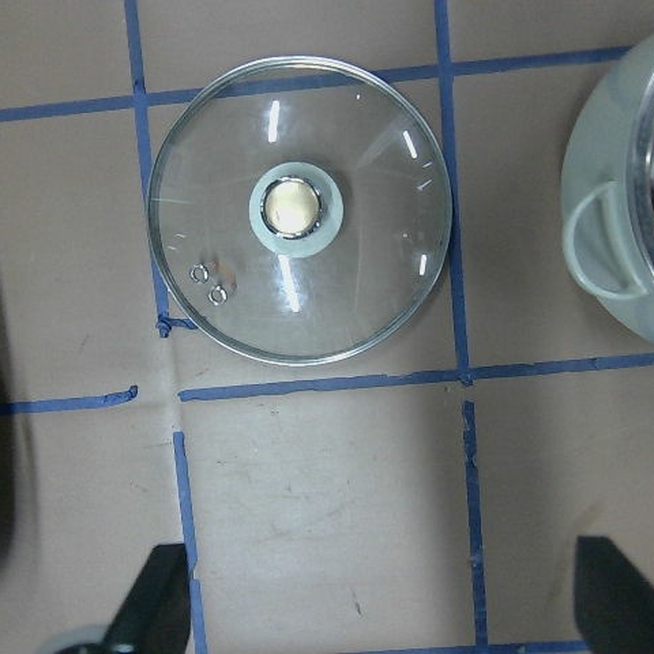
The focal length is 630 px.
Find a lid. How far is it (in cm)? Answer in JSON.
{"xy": [301, 198], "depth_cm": 43.9}
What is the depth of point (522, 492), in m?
0.518
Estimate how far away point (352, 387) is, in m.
0.515
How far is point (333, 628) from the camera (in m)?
0.539
